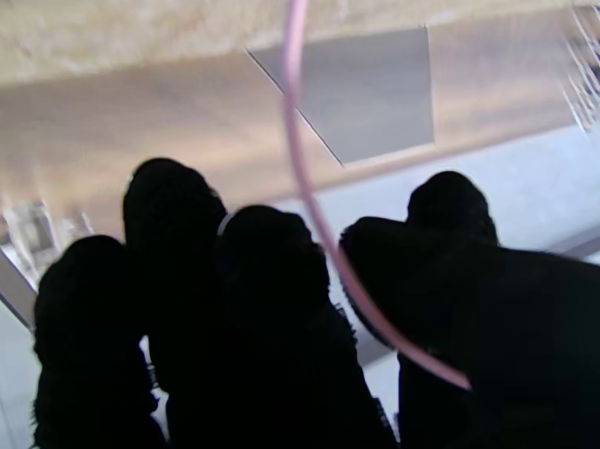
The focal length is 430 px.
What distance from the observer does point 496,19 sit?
0.52 metres

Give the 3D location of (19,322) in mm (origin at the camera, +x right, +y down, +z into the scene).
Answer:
(-203, 71, 321)

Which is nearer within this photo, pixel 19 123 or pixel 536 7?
pixel 19 123

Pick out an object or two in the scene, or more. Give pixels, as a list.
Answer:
- free cable (291, 96)

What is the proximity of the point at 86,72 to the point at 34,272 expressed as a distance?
155 mm

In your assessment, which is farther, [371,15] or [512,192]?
[512,192]

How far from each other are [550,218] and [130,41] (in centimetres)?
49.2

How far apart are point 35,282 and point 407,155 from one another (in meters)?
0.36

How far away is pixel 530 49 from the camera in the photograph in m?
0.55

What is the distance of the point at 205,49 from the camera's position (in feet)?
1.15

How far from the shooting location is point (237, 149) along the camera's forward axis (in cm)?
39.9

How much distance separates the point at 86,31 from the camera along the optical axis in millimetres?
291

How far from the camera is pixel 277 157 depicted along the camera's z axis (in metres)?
0.41

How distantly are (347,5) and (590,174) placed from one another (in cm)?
42.0

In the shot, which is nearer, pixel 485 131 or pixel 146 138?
pixel 146 138

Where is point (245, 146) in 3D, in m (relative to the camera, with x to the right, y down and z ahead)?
(-0.049, -0.072, 0.401)

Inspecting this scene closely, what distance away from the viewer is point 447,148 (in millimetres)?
478

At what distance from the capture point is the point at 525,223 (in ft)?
1.65
